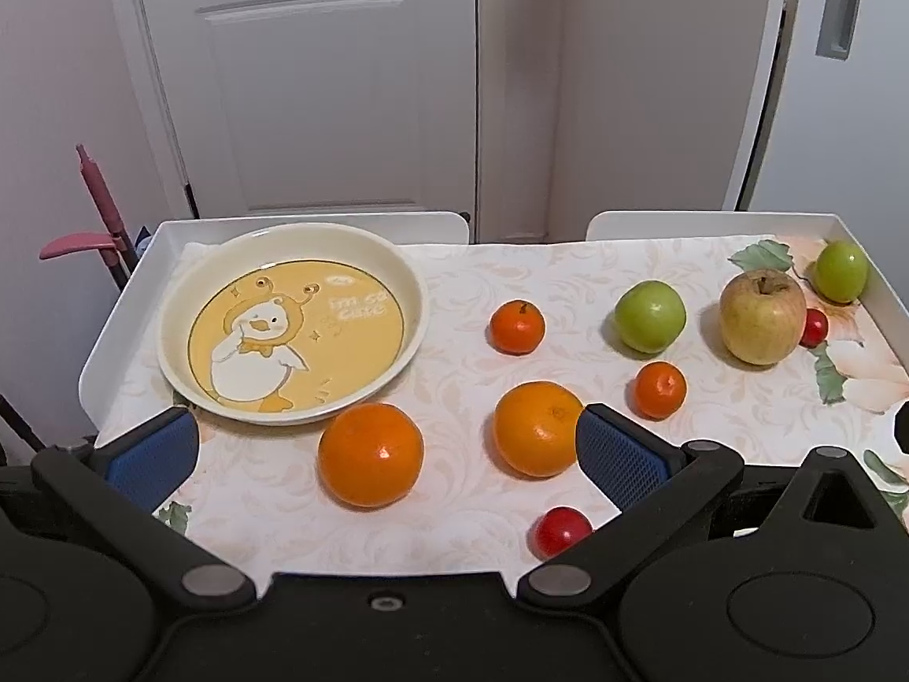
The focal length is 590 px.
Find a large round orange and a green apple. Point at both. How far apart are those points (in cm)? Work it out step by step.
Large round orange: at (371, 452), depth: about 31.1 cm
Green apple: at (651, 316), depth: about 37.7 cm
Gap across the image: about 20.3 cm
Depth gap = 37.7 - 31.1 = 6.6 cm
Distance = sqrt(gap across the image^2 + depth gap^2) = sqrt(20.3^2 + 6.6^2) = 21.3 cm
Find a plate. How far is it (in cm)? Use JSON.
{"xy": [292, 324], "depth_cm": 44.3}
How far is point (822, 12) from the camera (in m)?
0.398
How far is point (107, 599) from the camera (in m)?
0.053
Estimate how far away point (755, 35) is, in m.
0.436
